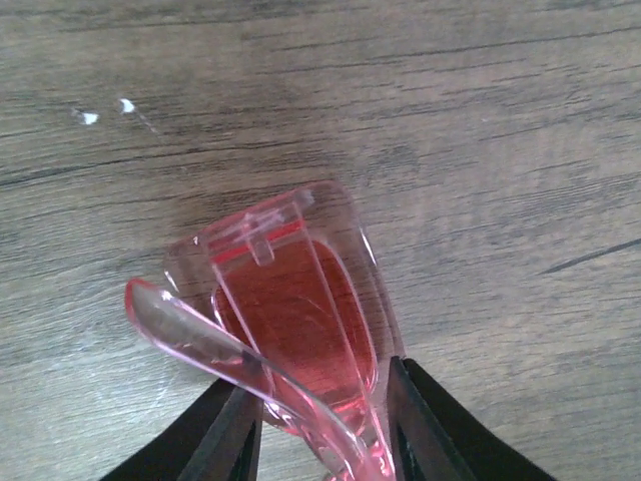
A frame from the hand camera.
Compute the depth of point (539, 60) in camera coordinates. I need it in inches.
Around 3.6 in
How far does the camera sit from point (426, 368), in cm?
Around 11.1 cm
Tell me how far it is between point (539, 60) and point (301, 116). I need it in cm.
Around 5.8 cm
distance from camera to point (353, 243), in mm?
Around 96 mm
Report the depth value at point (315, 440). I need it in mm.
Around 106 mm
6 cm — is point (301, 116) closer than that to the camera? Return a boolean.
False
